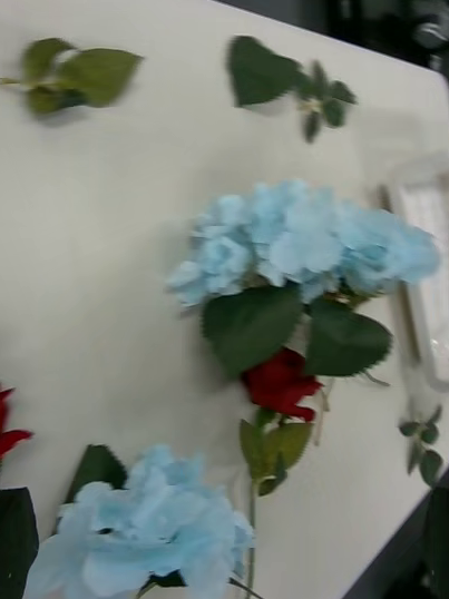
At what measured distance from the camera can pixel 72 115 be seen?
351 millimetres

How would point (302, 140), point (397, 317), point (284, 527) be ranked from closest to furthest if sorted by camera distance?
point (284, 527)
point (302, 140)
point (397, 317)

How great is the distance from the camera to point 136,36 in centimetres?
39.5

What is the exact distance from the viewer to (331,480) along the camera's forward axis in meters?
0.54

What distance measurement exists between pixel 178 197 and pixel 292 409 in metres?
0.23

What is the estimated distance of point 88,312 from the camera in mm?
351

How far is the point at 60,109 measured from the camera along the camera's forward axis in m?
0.34

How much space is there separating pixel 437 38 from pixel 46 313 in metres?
2.25

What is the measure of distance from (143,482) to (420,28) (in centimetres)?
227.8

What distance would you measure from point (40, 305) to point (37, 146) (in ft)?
0.40

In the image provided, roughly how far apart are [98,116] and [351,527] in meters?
0.56

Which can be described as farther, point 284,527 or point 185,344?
point 284,527

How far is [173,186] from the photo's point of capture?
412 millimetres

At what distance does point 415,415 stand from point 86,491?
55.7cm

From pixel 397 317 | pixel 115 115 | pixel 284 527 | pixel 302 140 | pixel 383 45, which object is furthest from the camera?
pixel 383 45

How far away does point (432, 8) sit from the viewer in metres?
1.85

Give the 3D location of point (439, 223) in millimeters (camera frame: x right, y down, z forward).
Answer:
(401, -143, 800)

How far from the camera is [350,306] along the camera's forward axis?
416 mm

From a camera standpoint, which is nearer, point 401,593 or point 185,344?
point 185,344

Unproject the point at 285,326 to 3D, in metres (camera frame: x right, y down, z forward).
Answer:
(0.051, 0.022, 0.362)

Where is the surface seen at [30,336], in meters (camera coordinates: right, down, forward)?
(-0.141, 0.027, 0.321)

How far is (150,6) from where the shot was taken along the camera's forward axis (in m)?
0.41

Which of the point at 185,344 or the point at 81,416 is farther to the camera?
the point at 185,344
